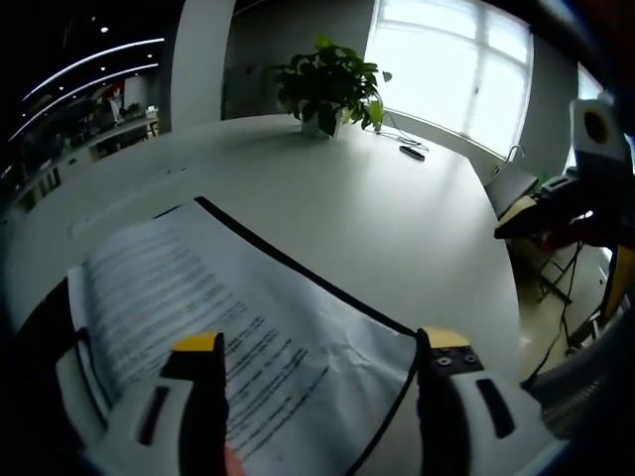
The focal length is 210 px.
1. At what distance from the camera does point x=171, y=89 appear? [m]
1.439 meters
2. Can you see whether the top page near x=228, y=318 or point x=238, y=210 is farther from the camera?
Point x=238, y=210
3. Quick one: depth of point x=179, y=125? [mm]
1822 millimeters
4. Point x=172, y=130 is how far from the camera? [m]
1.776 meters
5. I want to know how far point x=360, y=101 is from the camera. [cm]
54.6 centimeters
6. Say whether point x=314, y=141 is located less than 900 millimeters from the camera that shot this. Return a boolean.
True
